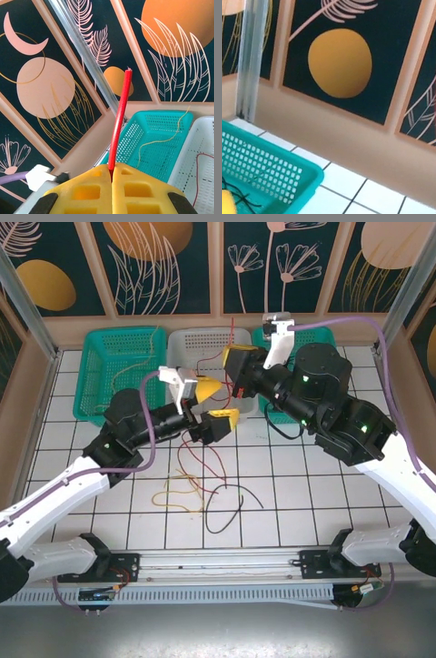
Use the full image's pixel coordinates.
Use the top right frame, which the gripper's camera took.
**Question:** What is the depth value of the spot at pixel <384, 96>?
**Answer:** Close to 28.7 inches.

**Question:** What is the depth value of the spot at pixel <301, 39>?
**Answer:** Close to 31.0 inches.

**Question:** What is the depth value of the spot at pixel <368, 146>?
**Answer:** Close to 31.0 inches.

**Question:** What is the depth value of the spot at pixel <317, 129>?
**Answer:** Close to 33.3 inches.

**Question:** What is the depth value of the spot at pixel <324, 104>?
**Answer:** Close to 32.0 inches.

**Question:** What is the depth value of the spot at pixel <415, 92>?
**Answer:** Close to 27.1 inches.

